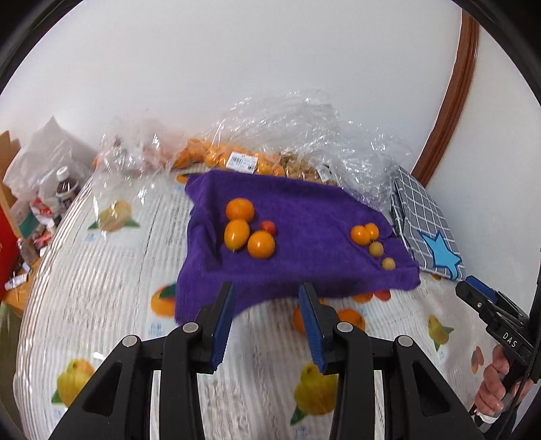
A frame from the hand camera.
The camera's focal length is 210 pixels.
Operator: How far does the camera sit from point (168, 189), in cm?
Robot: approximately 32.5 cm
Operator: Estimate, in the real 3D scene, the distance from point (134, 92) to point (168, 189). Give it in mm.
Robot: approximately 286 mm
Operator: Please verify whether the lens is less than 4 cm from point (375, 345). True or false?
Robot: false
